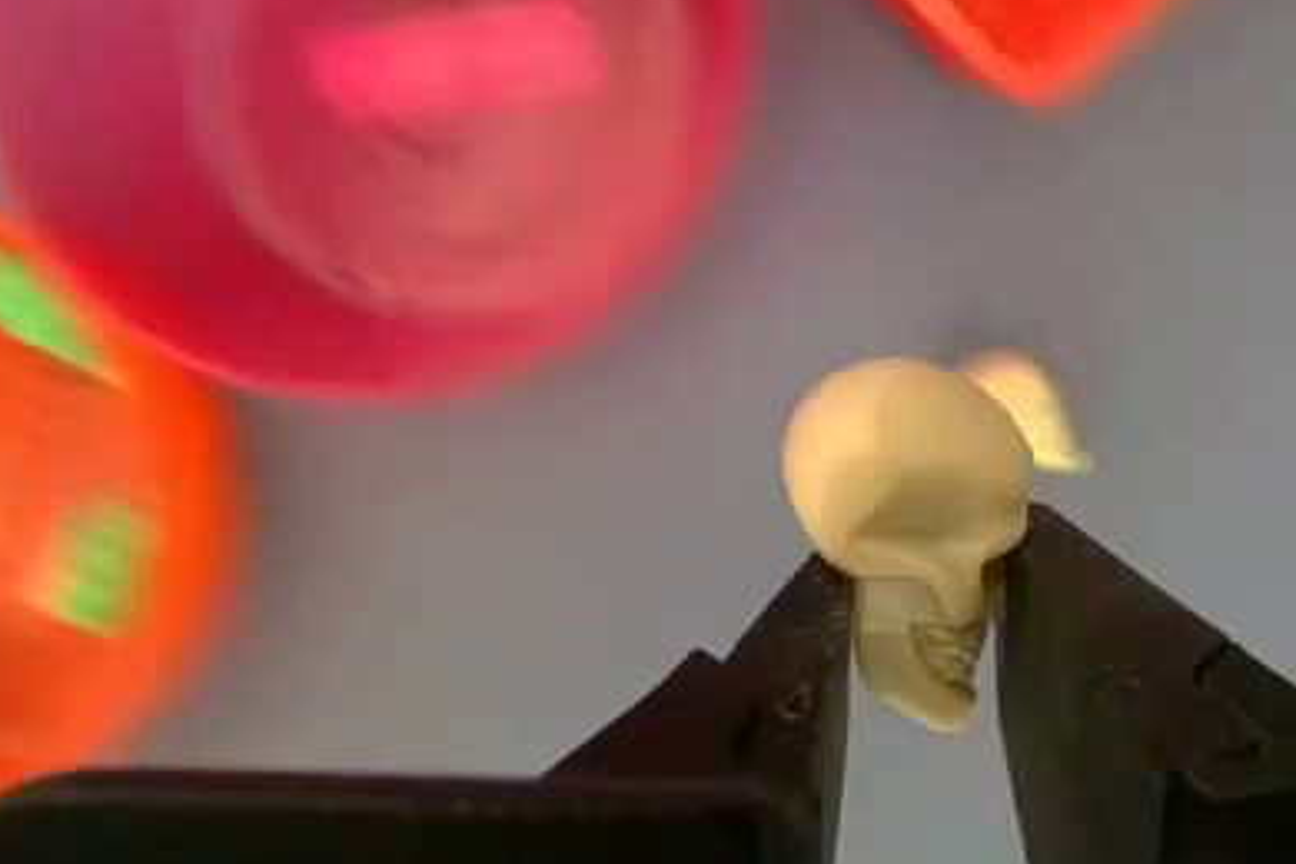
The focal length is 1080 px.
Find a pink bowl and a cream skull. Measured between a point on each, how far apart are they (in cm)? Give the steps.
Pink bowl: at (353, 78), depth ≈ 20.0 cm
Cream skull: at (908, 483), depth ≈ 8.9 cm
Difference across the image ≈ 11.0 cm
Depth difference = 20.0 - 8.9 = 11.1 cm
Total distance = √(difference across the image² + depth difference²) = √(11.0² + 11.1²) = 15.6 cm
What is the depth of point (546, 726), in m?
0.204
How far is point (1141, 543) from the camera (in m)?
0.198
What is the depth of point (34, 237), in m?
0.166
